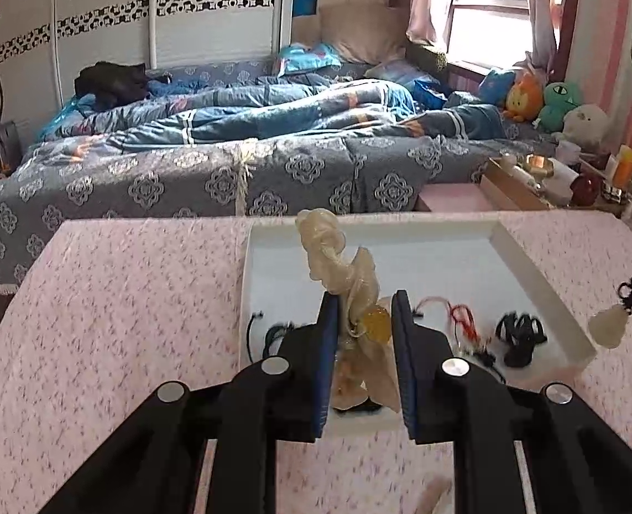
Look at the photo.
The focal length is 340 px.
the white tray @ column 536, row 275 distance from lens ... 34.6 cm
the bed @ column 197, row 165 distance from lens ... 67.9 cm
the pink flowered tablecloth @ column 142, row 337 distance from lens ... 30.7 cm
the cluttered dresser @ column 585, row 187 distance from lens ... 53.7 cm
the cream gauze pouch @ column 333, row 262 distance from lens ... 11.9 cm
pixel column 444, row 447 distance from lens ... 23.0 cm
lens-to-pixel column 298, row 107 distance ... 122.0 cm
